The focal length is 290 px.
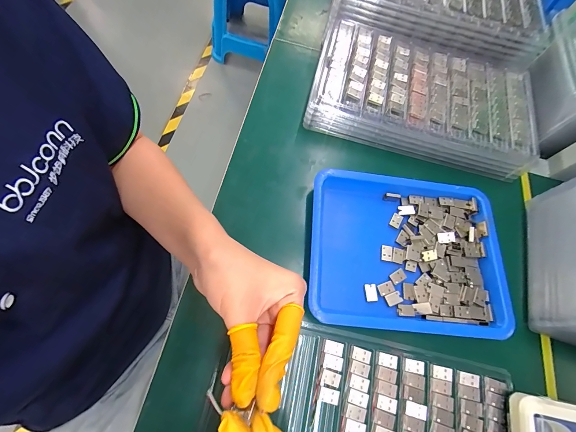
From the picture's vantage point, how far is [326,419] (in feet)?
0.874

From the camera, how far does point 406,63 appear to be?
0.402 m

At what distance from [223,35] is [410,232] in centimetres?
140.6

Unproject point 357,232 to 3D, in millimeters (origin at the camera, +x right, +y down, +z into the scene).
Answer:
(80, 19, 339)

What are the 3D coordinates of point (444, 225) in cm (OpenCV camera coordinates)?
(18.6, 1.2, 34.8)

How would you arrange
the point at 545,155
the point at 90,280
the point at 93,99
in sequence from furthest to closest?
1. the point at 545,155
2. the point at 90,280
3. the point at 93,99

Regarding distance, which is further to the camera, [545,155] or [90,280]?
[545,155]

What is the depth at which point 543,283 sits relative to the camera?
333 mm

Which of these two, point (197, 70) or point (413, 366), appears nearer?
point (413, 366)

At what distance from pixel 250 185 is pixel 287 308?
7.09 inches

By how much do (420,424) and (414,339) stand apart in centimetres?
7.4

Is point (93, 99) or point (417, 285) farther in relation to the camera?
point (417, 285)

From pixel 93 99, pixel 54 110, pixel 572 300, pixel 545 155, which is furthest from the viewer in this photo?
pixel 545 155

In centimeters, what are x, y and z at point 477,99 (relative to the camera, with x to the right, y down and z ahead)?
(25.3, -15.6, 39.2)

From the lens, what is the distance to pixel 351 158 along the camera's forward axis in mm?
408

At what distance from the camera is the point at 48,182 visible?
0.690ft

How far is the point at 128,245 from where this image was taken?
0.322m

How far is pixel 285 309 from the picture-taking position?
209mm

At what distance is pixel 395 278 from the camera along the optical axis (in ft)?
1.062

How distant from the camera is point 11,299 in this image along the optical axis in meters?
0.200

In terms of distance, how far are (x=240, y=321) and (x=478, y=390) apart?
0.847 ft

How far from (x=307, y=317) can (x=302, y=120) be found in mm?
248

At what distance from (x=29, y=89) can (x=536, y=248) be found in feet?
1.663
